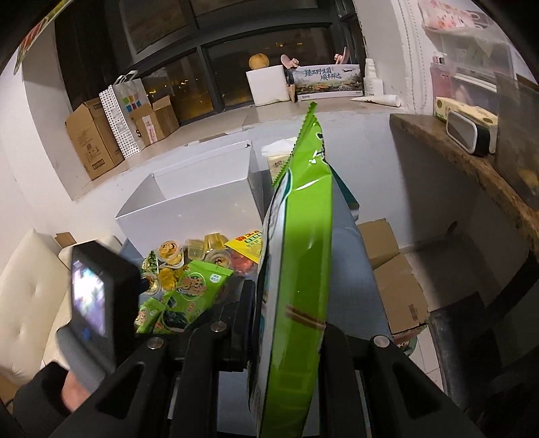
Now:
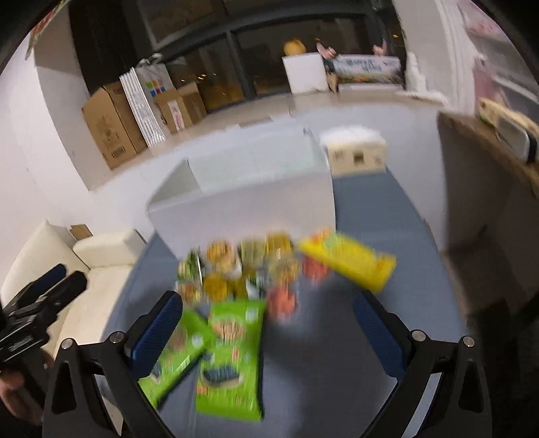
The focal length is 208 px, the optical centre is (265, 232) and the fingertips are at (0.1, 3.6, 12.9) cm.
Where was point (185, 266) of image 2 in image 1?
[147, 263]
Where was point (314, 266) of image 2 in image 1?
[239, 257]
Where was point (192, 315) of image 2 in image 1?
[151, 300]
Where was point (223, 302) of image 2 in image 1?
[172, 288]
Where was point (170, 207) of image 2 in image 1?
[134, 213]
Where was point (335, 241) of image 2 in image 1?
[257, 236]
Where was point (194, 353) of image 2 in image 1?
[152, 319]
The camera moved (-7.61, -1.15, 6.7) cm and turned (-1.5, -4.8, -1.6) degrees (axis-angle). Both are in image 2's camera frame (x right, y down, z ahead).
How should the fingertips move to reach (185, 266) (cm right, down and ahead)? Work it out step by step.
Same point in image 1: (147, 263)
Lens distortion: too large to triangulate
Estimated depth ≈ 30.5 cm
Right of the camera ≈ -12.5 cm
Down from the camera ≈ 5.2 cm
Offset = (right, down, depth) − fingertips = (-12.5, 5.2, 30.5) − (0.1, 3.6, 12.9) = (-12.6, 1.6, 17.6) cm
Would closing now pinch that exact spot? no
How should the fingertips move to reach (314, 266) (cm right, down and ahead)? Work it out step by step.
Same point in image 1: (239, 257)
Lens distortion: small
Without the rotation = (239, 257) rotated by (1.5, 4.8, 1.6) degrees = (256, 251)
Disparity in x = 256 − 314 = -58 px
Pixels from centre = 256 − 265 = -9 px
Depth = (focal length × move right − pixels from centre × move ahead) ÷ disparity = (208 × (-7.61) − (-9) × 6.7) ÷ (-58) = (-1582.88 − (-60.3)) ÷ (-58) = -1522.58 ÷ (-58) = 26.3 cm
Right of the camera = (x − centre x) × depth ÷ focal length = (314 − 265) × 26.3 ÷ 208 = 6.2 cm
Down from the camera = (y − centre y) × depth ÷ focal length = (266 − 232) × 26.3 ÷ 208 = 4.3 cm
Offset = (right, down, depth) − fingertips = (6.2, 4.3, 26.3) − (0.1, 3.6, 12.9) = (6.1, 0.7, 13.4) cm
Would closing now pinch that exact spot? no
